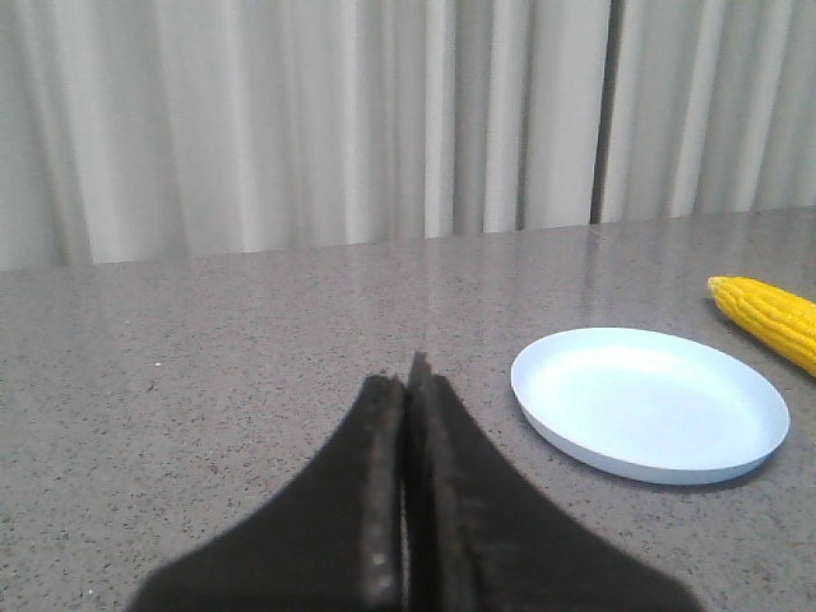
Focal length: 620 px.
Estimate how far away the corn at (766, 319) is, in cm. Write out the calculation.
Physical span ≈ 4.6 cm
Opposite edges: (756, 336), (785, 291)
Span in pixels = √((785 − 756)² + (336 − 291)²) = 54 px
Distance from the camera = focal length × physical span ÷ span in pixels = 620 × 4.6 ÷ 54 = 52.8 cm
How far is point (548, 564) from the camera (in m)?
0.063
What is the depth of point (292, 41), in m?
0.746
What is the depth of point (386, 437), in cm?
9.3
